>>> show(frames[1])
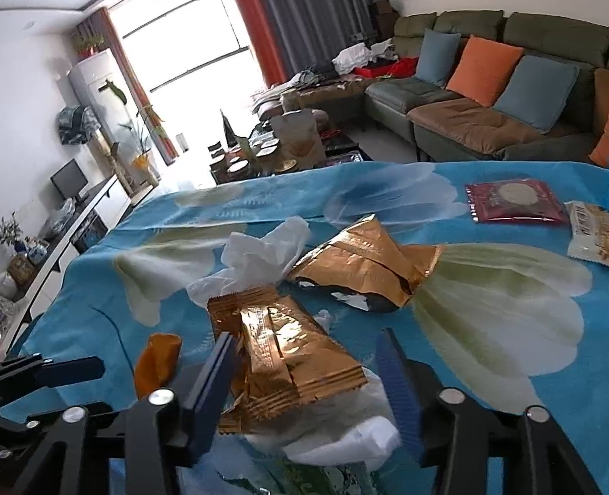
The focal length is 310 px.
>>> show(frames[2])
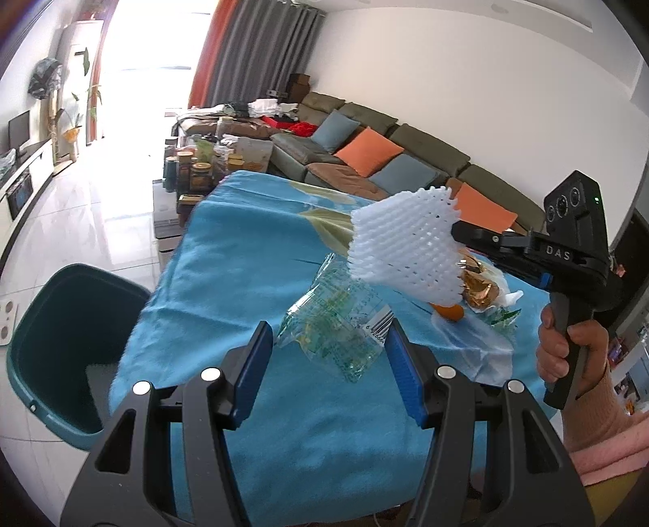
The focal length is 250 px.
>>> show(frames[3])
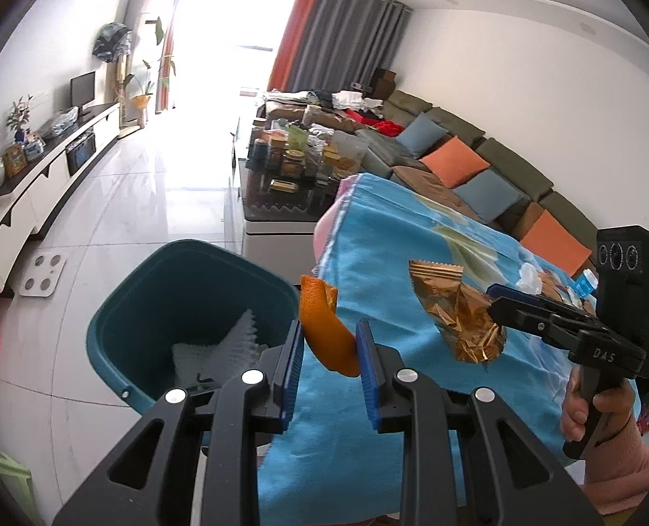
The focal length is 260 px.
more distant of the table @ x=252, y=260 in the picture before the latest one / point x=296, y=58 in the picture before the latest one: Point x=296, y=58 in the picture before the latest one
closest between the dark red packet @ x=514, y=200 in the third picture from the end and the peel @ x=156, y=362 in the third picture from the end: The peel
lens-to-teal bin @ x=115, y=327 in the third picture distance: 0.19 m
